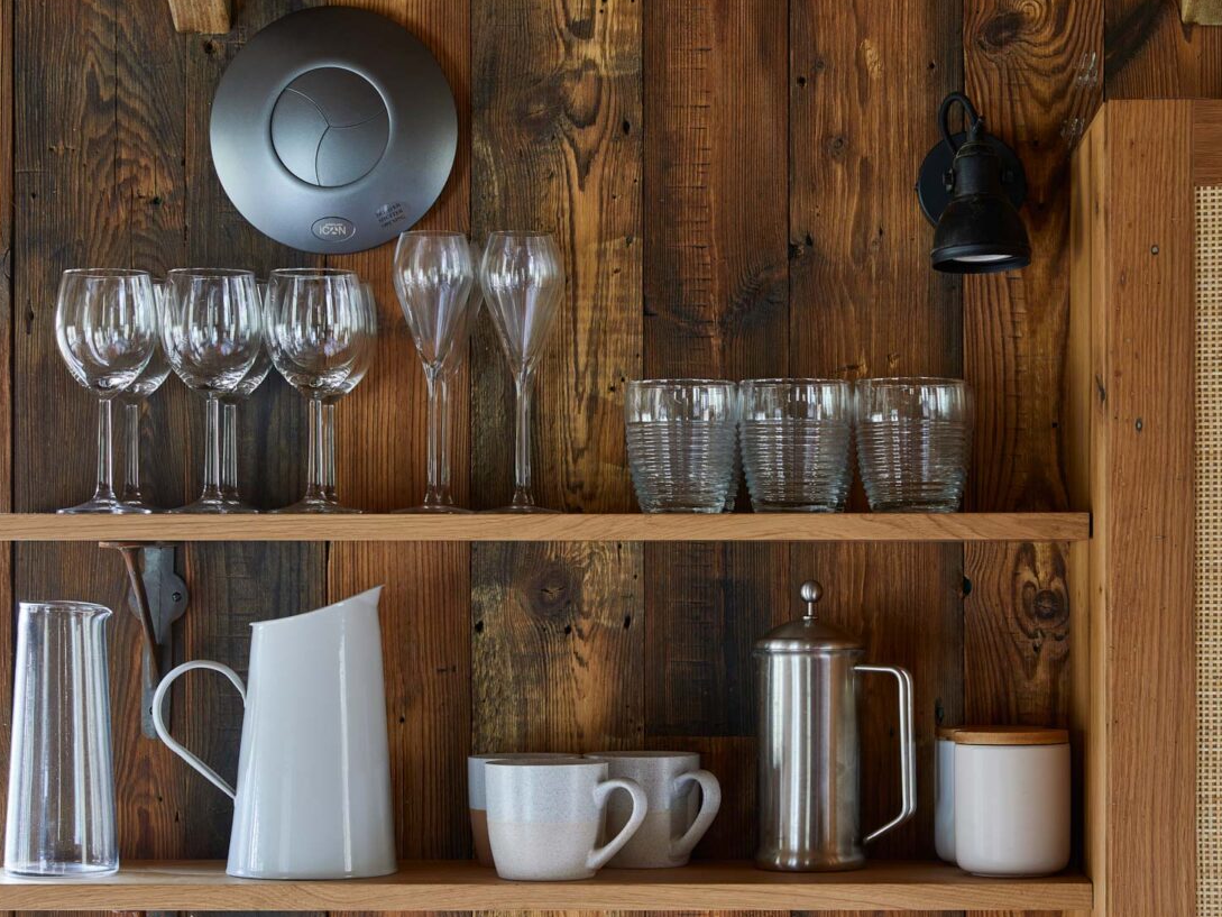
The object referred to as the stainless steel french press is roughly 0.22 meters long.
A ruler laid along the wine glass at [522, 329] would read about 0.22 meters.
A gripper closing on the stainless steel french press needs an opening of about 0.12 meters.
